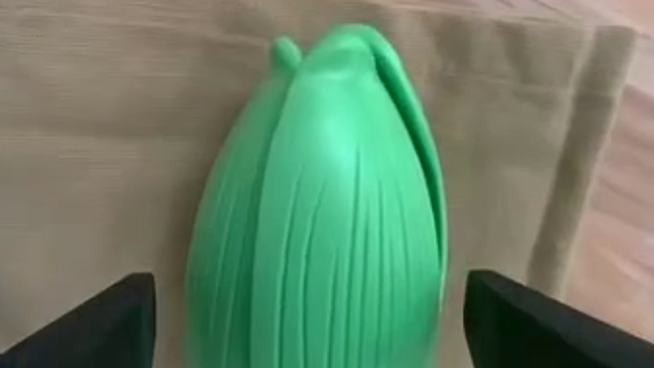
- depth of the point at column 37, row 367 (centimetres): 6.8
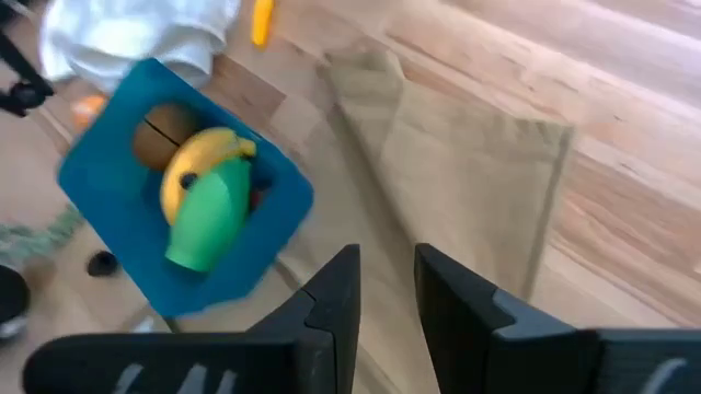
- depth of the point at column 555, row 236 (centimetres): 22.8
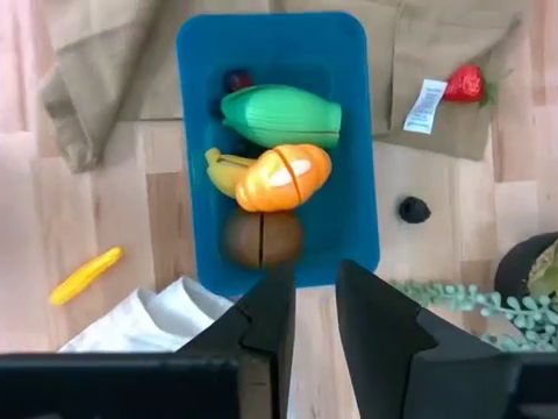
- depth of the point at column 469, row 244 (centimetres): 34.0
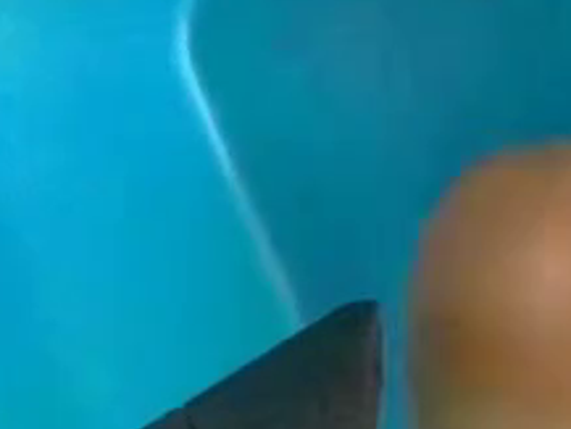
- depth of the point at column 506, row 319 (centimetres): 10.2
